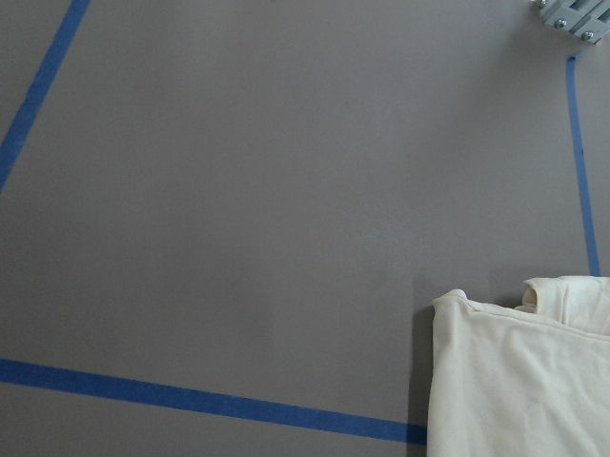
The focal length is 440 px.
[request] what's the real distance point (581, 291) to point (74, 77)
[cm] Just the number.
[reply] 35.5
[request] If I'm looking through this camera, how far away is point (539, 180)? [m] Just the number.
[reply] 0.343
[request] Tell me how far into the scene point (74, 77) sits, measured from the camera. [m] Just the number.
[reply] 0.259
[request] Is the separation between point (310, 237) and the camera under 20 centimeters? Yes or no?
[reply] No
